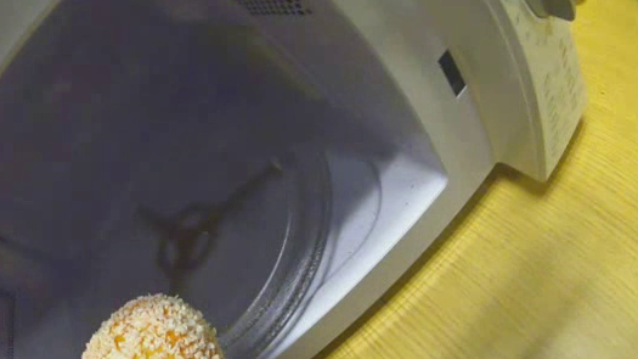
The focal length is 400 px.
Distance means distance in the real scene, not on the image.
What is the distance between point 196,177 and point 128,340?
8.96 inches

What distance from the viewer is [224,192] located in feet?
0.926

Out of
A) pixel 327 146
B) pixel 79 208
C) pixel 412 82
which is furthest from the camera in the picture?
pixel 79 208

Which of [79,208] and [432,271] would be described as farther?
[79,208]

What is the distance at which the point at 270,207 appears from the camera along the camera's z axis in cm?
25.1

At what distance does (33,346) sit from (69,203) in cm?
17.0

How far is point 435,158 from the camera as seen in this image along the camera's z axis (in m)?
0.182

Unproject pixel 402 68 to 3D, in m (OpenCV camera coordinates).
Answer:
(0.036, -0.048, 0.143)

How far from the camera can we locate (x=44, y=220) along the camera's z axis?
0.315 metres

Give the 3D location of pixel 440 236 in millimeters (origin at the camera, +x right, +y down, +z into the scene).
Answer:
(74, 33, 223)

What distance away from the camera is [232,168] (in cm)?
29.0

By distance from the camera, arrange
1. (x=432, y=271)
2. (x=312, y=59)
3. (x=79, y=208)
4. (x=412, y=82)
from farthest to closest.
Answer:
(x=79, y=208) > (x=432, y=271) > (x=312, y=59) > (x=412, y=82)

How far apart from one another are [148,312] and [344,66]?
13.3cm

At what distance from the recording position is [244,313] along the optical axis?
213 millimetres

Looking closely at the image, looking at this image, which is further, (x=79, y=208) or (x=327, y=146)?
(x=79, y=208)

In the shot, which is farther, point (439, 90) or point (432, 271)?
point (432, 271)

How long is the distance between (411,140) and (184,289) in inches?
7.52

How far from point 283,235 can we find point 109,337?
0.475 feet

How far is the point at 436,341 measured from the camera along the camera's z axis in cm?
18.5

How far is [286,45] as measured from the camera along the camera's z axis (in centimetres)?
18.0

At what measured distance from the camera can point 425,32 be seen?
142mm

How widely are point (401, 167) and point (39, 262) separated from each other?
0.349 meters

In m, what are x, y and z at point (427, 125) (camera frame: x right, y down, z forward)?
(0.049, -0.027, 0.165)
